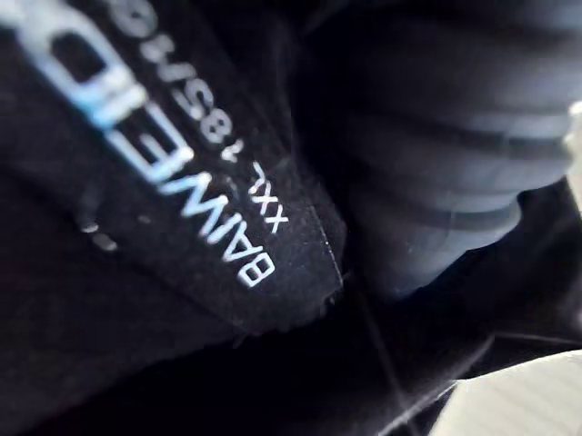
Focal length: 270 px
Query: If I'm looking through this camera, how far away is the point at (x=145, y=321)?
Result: ~0.054 m
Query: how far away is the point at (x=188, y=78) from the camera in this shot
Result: ~0.047 m
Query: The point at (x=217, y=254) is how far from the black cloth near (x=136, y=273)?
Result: ~0.015 m
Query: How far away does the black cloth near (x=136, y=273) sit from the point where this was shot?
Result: ~0.052 m
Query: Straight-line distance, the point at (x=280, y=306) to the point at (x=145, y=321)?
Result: ~0.032 m
